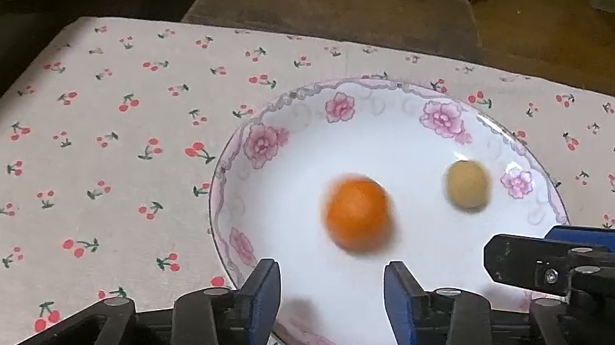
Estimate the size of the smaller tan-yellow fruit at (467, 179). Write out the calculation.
Real size ≈ 3.1 cm
Edge pixels: (467, 160), (467, 212)
Size in pixels = 212 - 160 = 52 px
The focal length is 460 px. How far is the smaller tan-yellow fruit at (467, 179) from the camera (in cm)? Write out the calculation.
Distance = focal length × real size / size in pixels = 460 × 3.1 / 52 = 27.4 cm
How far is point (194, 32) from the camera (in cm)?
33.8
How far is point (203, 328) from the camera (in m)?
0.085
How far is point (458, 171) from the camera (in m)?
0.261
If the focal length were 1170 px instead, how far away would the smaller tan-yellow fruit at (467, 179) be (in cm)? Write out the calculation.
Distance = focal length × real size / size in pixels = 1170 × 3.1 / 52 = 69.8 cm
